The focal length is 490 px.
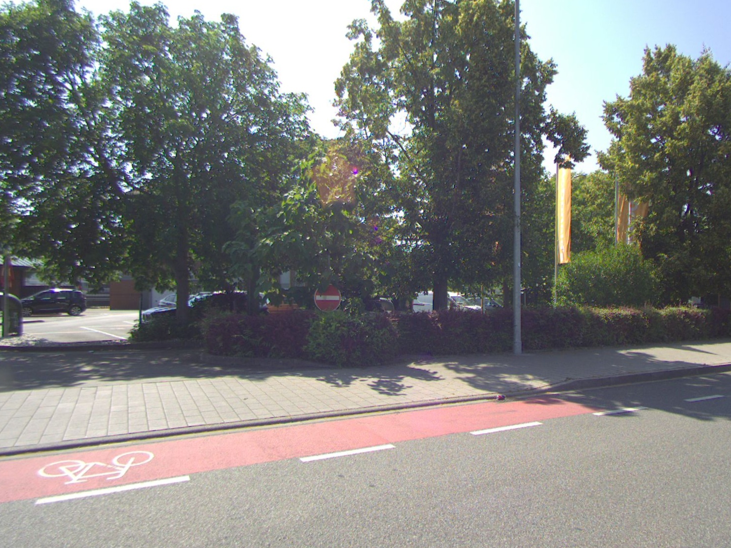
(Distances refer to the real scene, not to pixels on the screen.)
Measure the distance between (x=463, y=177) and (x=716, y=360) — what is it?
23.0 ft

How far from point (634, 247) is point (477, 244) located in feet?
27.8

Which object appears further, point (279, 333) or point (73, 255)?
point (73, 255)

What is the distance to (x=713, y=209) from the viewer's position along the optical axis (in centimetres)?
1666

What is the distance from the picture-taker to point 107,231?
55.9 feet

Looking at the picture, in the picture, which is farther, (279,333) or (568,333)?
(568,333)

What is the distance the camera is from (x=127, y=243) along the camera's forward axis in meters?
16.0

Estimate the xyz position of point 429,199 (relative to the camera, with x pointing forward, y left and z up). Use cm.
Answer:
(1218, -161, 179)

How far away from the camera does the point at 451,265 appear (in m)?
12.5

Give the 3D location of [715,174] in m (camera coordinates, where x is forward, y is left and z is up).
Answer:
(16.27, -12.18, 3.34)

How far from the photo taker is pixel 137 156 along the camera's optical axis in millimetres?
16900

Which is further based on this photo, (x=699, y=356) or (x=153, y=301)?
(x=153, y=301)

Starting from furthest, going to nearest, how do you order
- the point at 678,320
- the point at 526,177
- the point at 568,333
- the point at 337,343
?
the point at 678,320 → the point at 526,177 → the point at 568,333 → the point at 337,343

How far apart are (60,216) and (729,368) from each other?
16.9m

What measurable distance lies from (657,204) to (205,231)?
16.3 meters

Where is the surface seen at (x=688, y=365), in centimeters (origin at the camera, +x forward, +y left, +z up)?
(964, -668, -182)

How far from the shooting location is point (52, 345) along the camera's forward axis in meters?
14.8

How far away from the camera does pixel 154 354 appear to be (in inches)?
468

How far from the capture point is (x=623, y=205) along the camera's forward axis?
739 inches

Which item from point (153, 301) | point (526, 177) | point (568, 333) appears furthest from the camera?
point (153, 301)

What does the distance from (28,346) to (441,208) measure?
12.3 m

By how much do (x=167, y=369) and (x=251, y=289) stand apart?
2.28m

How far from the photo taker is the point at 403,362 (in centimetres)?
972
